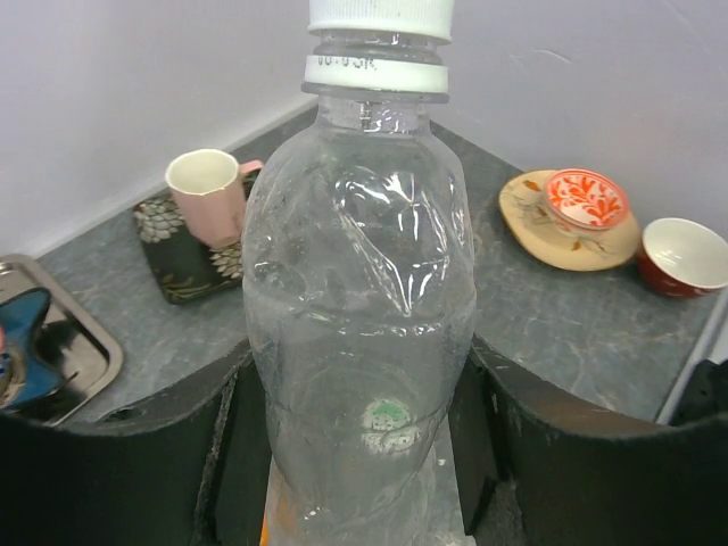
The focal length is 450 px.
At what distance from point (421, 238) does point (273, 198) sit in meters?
0.03

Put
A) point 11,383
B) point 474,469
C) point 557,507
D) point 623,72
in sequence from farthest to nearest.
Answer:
point 623,72, point 11,383, point 474,469, point 557,507

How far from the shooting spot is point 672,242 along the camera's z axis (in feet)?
1.98

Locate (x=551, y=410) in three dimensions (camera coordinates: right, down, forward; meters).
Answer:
(0.031, 0.024, 0.077)

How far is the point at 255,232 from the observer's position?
0.317 ft

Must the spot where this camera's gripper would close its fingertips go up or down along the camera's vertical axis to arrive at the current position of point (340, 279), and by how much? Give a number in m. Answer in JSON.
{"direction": "up", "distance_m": 0.018}

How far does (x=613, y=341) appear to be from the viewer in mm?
555

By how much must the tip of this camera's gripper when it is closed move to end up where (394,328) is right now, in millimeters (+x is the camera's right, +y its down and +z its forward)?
(6, -8, -60)

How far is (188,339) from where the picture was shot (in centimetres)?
52.8

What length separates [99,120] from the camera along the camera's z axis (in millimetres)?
579

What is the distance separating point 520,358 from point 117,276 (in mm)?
521

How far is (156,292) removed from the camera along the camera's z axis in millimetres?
565

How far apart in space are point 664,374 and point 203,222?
0.59m

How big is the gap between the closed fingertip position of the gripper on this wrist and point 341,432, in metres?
0.06

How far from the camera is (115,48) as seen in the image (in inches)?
21.53

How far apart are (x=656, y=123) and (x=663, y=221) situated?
0.14 meters

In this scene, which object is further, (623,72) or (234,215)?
(623,72)

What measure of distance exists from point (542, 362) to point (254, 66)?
0.62 metres

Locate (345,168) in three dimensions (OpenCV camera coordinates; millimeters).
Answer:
(-5, -21, 89)

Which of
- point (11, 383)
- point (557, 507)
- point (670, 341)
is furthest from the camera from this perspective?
point (670, 341)

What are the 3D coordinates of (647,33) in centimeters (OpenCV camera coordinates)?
(35.2, -30.6, 55.9)

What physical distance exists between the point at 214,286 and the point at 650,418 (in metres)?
0.54

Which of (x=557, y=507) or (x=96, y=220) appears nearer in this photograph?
(x=557, y=507)

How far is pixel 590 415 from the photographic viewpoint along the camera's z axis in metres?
0.07

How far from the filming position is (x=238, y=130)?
2.506ft

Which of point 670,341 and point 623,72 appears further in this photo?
point 623,72

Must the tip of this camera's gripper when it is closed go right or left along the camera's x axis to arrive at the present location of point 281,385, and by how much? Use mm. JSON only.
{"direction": "left", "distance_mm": 18}
